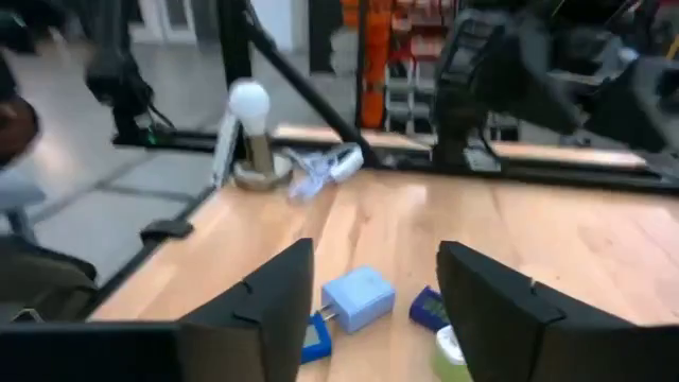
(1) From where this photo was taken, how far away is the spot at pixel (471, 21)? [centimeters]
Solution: 24.1 centimetres.
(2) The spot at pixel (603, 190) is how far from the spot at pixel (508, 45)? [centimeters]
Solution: 44.8 centimetres.
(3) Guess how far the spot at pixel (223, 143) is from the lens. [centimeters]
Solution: 55.5 centimetres.
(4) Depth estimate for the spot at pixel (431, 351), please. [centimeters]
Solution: 29.1 centimetres.
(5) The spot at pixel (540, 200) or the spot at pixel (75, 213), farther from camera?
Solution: The spot at pixel (75, 213).
